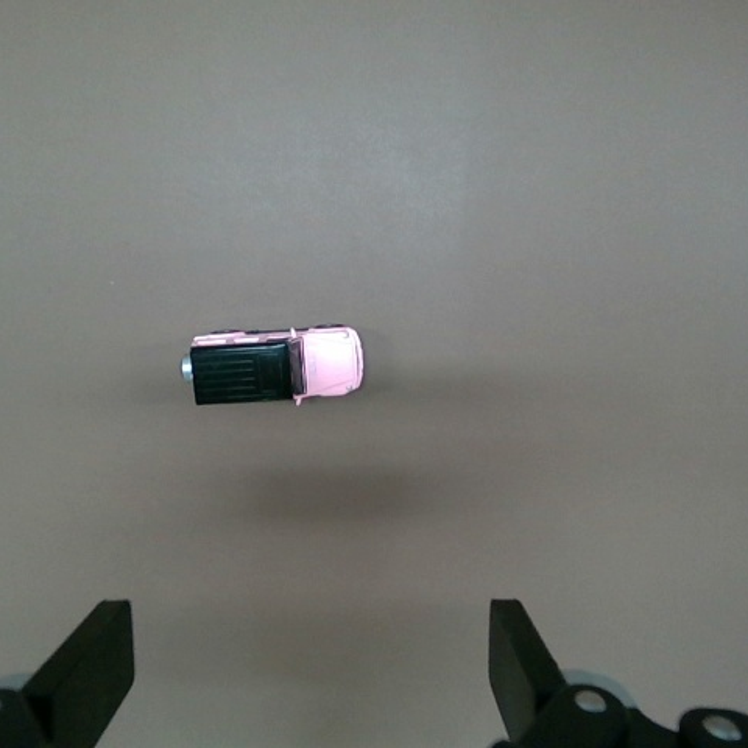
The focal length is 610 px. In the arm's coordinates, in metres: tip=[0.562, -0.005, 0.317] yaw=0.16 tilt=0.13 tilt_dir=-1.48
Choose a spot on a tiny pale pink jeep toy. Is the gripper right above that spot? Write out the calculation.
Tiny pale pink jeep toy: at (312, 362)
Spot straight below the gripper: (340, 379)
Offset right in the image ≈ -0.020 m
Offset up in the image ≈ 0.014 m
Image right, in the arm's axes = (cos(yaw), sin(yaw)) = (cos(0.16), sin(0.16)) = (0.987, 0.159)
Image up, in the arm's axes = (-sin(yaw), cos(yaw)) = (-0.159, 0.987)
Move = offset right × image right + offset up × image up = -0.020 × (0.987, 0.159) + 0.014 × (-0.159, 0.987) = (-0.022, 0.011) m
Goal = tip + move = (0.562, -0.005) + (-0.022, 0.011) = (0.540, 0.006) m
Length of the move = √((-0.022)² + 0.011²) = 0.025 m
Lined up (within 0.02 m)? 0.025 ≥ 0.02, so no
